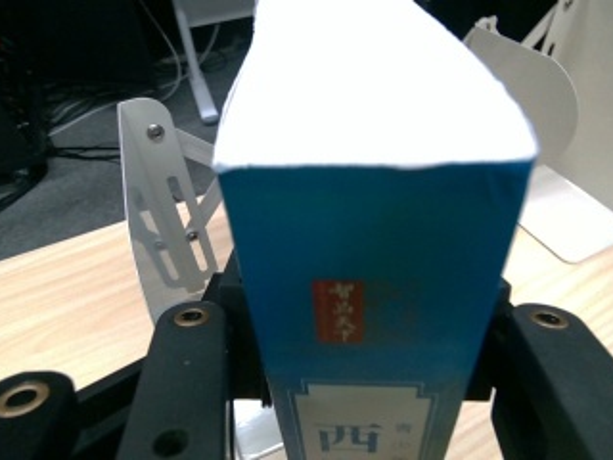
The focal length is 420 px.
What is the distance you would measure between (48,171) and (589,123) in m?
1.675

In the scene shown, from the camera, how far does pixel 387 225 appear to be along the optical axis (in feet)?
0.167

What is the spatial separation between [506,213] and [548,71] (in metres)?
0.282

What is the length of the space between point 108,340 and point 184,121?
1.522 m

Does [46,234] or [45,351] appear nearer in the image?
[45,351]

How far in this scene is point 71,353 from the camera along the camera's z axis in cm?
30.9

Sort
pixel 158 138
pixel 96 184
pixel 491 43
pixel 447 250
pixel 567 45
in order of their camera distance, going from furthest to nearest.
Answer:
1. pixel 96 184
2. pixel 567 45
3. pixel 491 43
4. pixel 158 138
5. pixel 447 250

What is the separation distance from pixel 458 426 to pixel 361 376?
228 millimetres

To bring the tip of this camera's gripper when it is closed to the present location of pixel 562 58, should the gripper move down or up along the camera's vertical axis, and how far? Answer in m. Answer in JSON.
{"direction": "up", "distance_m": 0.158}

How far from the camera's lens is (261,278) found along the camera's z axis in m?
0.058

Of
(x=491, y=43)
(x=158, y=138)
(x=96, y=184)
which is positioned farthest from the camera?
(x=96, y=184)

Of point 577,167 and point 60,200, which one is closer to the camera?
point 577,167

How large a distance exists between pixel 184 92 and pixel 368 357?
1.985 m

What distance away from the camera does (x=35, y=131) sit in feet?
5.013

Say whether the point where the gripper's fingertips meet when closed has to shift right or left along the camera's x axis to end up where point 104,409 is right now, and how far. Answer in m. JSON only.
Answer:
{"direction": "left", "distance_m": 0.043}

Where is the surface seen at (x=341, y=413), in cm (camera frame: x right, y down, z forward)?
(0.7, 3.5, 7.9)

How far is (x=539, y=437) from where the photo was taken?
61 mm

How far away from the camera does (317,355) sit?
0.224 ft

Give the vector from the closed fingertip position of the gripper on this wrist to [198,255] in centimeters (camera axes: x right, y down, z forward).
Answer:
(-10.3, 1.5, 24.6)

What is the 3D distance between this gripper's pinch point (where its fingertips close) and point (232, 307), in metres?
0.040

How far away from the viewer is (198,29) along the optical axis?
1933mm

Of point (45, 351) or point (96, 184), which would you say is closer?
point (45, 351)

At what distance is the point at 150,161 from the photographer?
0.243 m

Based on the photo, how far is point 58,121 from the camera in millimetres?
1748

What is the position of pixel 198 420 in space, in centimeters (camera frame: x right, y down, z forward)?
(-1.4, 2.4, 5.3)

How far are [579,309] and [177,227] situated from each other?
0.300 meters

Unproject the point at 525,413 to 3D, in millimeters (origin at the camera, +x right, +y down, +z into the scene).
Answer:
(35, 29, 66)
